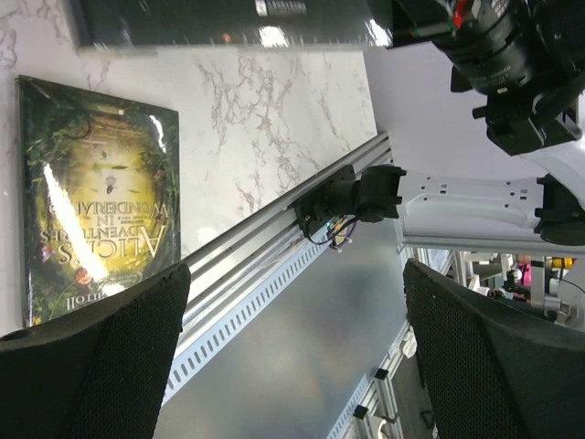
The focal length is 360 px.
For this image, determine the depth of the spot at (531, 232). Tell me briefly.
Estimated at 77.1 centimetres.
does the spot at (164, 143) sit further than 70 centimetres away from the lens
Yes or no?
no
Which one is closer to the lens, the spot at (462, 101) or the spot at (70, 260), in this image? Tell me briefly.
The closer one is the spot at (70, 260).
How much further away from here is the spot at (471, 265) than the spot at (298, 47)? Tell me briefly.
Roughly 129.3 centimetres.
what's the real distance the spot at (462, 101) to the spot at (471, 265)
Tell me briefly.
I'd say 90.8 centimetres.
So how far away from us is the spot at (342, 141) in this picture? Tell me briefly.
Around 71.5 centimetres.
In three-dimensional space, how far apart are the spot at (164, 143) and the spot at (298, 47)? Tell me briefly.
About 27.7 centimetres, straight-line.
